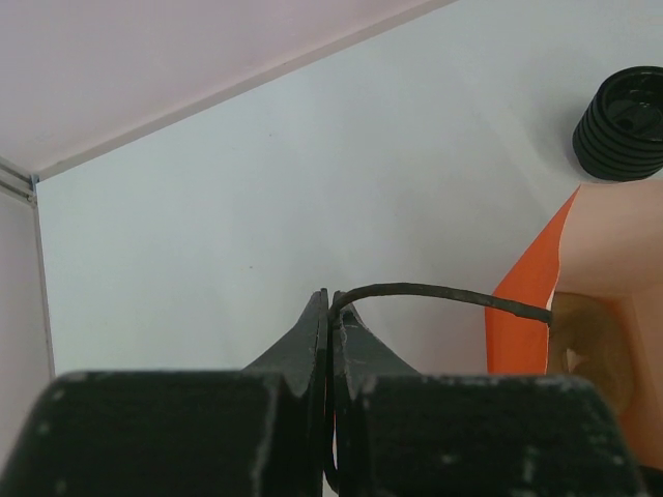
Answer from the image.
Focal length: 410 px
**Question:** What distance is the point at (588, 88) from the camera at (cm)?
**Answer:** 45.8 cm.

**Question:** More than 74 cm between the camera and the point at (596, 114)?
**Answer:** no

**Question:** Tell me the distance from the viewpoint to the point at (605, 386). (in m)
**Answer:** I'd say 0.336 m.

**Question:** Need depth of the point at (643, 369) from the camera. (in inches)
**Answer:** I'd say 12.9 in.

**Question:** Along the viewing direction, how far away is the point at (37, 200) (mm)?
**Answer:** It's roughly 538 mm from the lens.

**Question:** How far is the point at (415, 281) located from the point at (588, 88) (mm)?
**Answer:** About 302 mm, straight-line.

